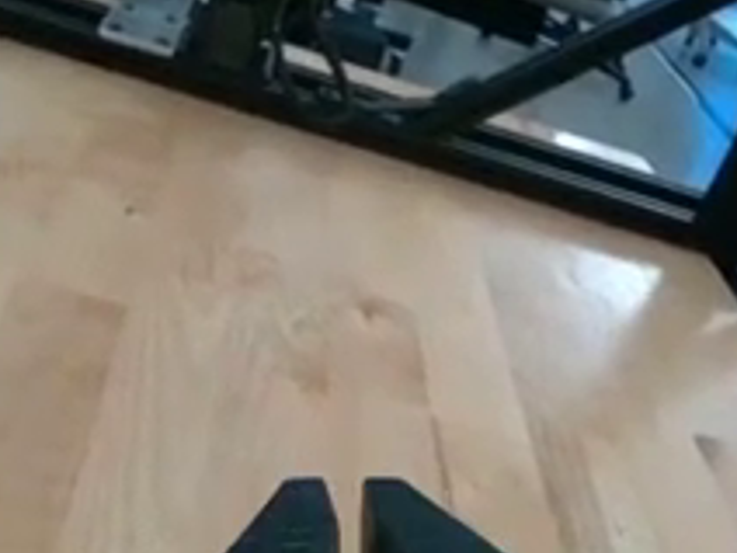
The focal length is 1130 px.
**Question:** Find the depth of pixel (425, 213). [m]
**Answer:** That's 0.706m.

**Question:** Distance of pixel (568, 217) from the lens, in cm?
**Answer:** Maybe 78.7cm.

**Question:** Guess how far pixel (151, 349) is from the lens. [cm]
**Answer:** 46.9cm.

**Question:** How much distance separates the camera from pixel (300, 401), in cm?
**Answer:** Roughly 47.4cm.

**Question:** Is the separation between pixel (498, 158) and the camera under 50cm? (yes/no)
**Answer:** No

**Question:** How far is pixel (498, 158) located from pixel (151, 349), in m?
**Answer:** That's roughly 0.385m.

